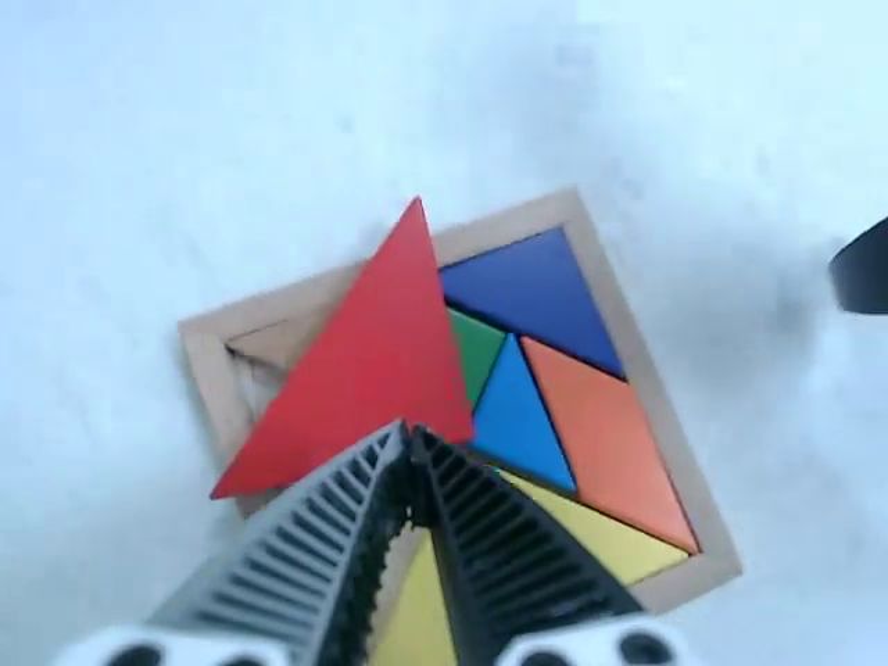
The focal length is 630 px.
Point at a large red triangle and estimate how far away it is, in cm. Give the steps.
Location: (364, 364)
Endpoints: (311, 344), (453, 442)
Apparent size = √((453 - 311)² + (442 - 344)²) = 173 px
Physical size ≈ 4.6 cm
Depth = focal length · physical size / apparent size = 630 · 4.6 / 173 = 16.8 cm
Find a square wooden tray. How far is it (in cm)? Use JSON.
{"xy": [206, 364], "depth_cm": 16.9}
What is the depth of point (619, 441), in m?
0.174
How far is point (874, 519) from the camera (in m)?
0.185
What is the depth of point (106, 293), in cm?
18.0
